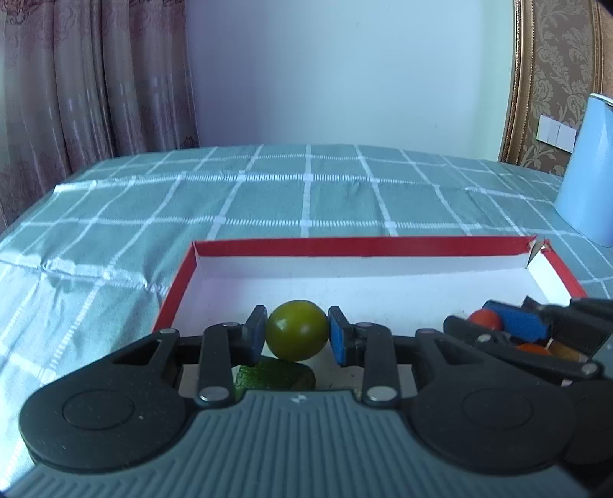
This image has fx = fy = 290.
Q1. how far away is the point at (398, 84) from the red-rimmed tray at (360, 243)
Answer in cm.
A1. 87.4 centimeters.

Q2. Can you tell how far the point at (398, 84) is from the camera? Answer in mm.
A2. 829 millimeters.

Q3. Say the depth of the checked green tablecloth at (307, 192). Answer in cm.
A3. 35.0 centimeters.

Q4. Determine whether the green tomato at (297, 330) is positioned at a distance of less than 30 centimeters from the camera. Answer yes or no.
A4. Yes.

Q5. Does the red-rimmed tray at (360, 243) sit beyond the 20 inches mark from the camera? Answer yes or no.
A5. No.

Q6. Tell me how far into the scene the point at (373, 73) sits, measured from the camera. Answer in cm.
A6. 83.5 centimeters.

